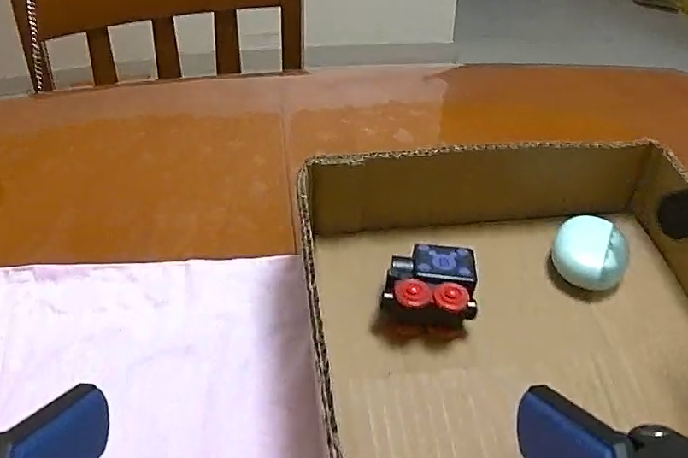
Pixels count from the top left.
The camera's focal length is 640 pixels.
[request] How wide do my fingers need to spread to hold the black-and-red toy car? Use centimeters.
[reply] 4.9 cm
[request] If I'm looking through this camera, how far away is the black-and-red toy car? Use centimeters.
[reply] 33.7 cm
